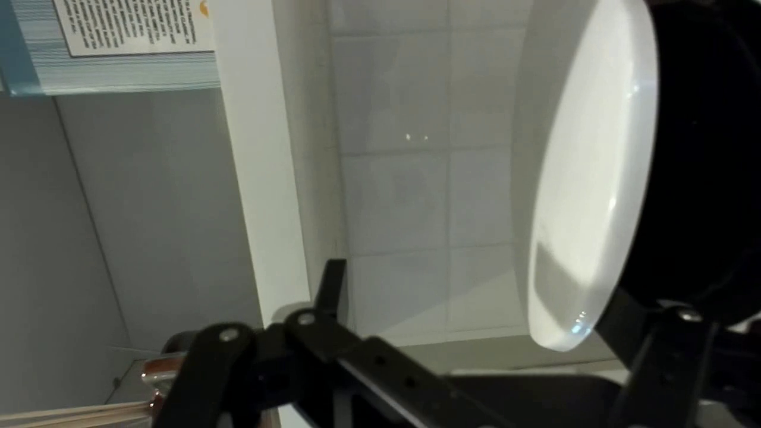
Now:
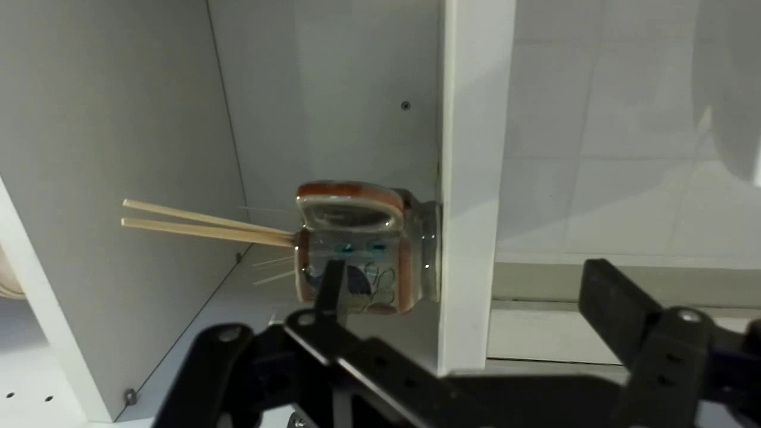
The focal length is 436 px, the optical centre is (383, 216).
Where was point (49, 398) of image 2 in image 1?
out of view
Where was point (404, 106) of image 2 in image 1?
hidden
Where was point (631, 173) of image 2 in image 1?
[494, 256]
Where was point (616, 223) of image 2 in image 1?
[489, 300]
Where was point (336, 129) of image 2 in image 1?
[215, 241]
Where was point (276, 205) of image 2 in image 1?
[158, 320]
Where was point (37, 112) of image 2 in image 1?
out of view
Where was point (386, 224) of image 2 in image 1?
hidden
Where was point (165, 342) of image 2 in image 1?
out of view
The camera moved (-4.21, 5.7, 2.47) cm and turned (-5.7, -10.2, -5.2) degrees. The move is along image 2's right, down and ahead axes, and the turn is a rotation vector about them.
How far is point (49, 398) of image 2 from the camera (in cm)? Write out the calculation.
Match in image 1: out of view, so can't triangulate
Depth ≈ 36.3 cm
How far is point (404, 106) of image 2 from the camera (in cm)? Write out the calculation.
Match in image 1: hidden, so can't triangulate
Depth ≈ 42.9 cm
